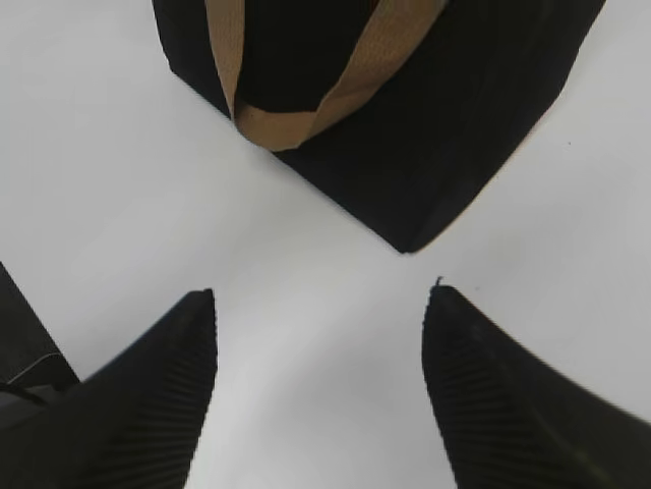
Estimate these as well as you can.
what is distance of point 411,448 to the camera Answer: Approx. 0.292 metres.
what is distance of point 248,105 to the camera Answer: Approx. 0.313 metres.
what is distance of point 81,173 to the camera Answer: Approx. 0.352 metres.
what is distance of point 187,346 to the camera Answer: Approx. 0.095 metres.
